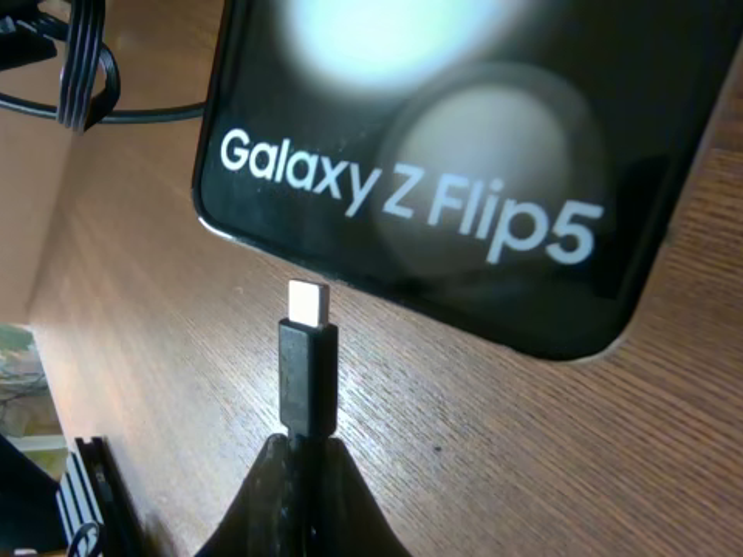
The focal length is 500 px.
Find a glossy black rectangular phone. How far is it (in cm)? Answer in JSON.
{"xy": [451, 146], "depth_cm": 6.1}
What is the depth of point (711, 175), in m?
0.129
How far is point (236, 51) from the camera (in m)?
0.079
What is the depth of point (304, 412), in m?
0.088
